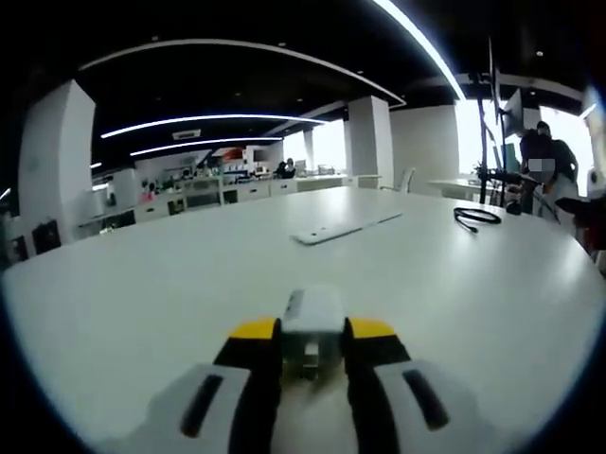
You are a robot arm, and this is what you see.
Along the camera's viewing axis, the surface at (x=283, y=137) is 7.00 meters out.
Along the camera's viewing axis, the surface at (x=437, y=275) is 0.19 meters out.
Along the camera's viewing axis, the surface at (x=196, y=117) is 3.84 meters out.
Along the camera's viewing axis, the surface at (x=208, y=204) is 1.86 meters out.
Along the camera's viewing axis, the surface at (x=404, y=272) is 0.21 meters out.
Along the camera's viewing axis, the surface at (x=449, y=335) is 0.11 meters out.
